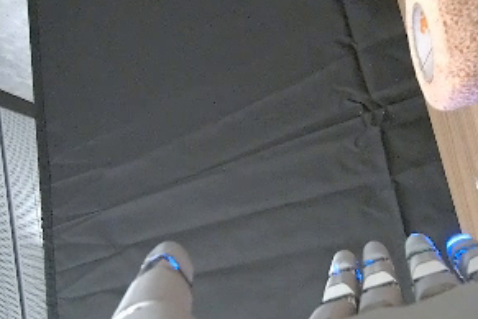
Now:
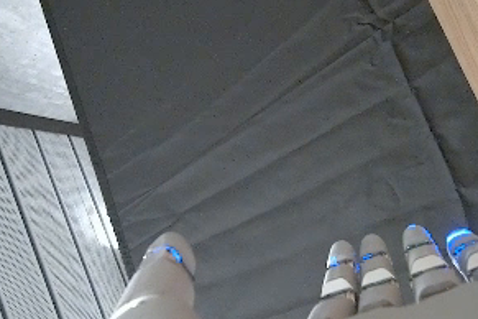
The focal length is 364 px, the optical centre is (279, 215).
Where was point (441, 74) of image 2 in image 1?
[424, 176]
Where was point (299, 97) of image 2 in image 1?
[275, 158]
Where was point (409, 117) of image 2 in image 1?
[385, 211]
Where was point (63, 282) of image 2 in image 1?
out of view
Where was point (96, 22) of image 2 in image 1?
[79, 18]
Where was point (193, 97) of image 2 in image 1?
[163, 126]
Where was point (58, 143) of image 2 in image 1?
[22, 127]
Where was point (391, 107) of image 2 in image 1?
[368, 195]
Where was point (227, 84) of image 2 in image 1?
[202, 122]
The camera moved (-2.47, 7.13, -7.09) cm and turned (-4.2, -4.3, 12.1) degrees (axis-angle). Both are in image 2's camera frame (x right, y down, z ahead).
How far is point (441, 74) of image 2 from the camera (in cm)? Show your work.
Match in image 1: (424, 176)
Lens distortion: small, but non-square pixels can throw off triangulation
Depth ≈ 62.6 cm
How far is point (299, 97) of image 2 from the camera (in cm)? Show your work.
Match in image 1: (275, 158)
Lens distortion: small, but non-square pixels can throw off triangulation
Depth ≈ 74.4 cm
